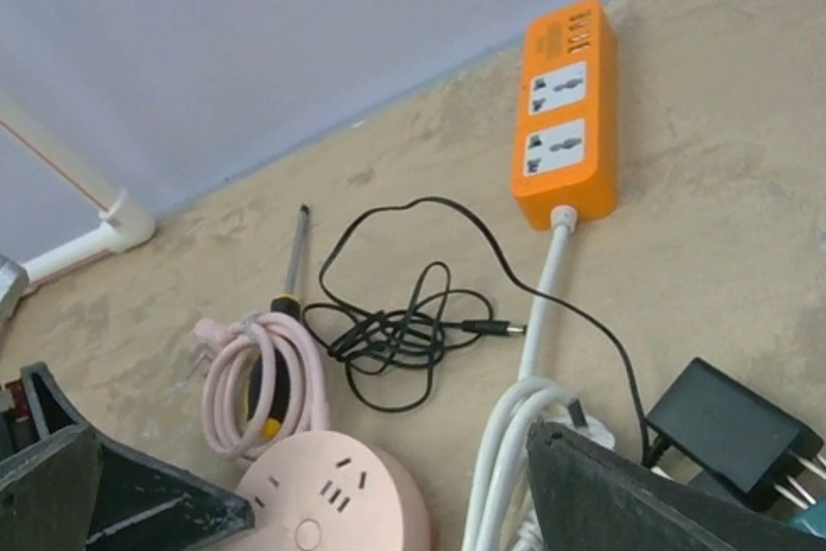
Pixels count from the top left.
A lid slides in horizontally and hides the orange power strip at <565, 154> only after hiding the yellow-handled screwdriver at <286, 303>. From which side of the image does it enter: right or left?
Left

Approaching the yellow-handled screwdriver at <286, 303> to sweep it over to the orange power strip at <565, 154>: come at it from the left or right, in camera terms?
Left

